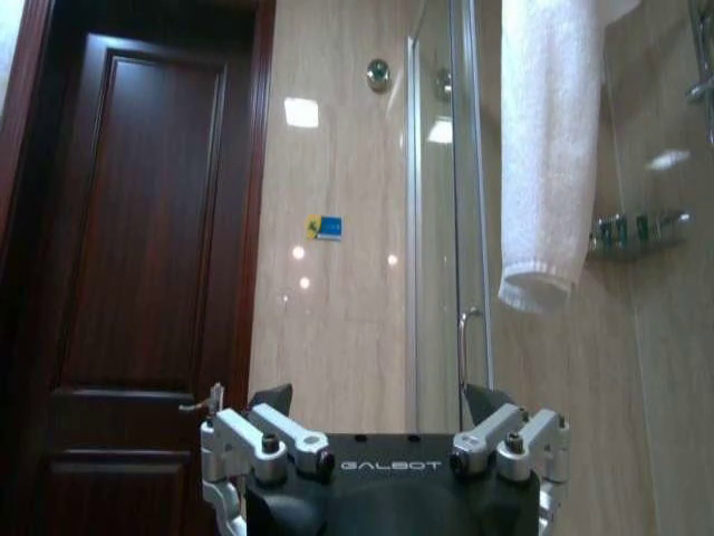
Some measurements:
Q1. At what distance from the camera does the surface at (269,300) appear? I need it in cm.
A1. 115.3 centimeters, roughly.

